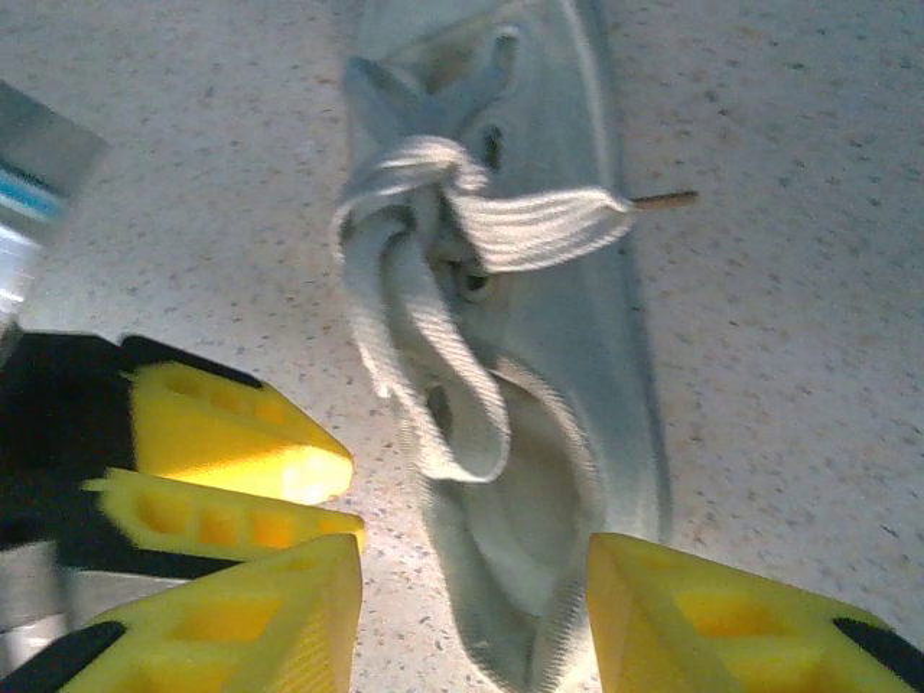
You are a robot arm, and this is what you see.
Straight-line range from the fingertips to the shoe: 78 mm.
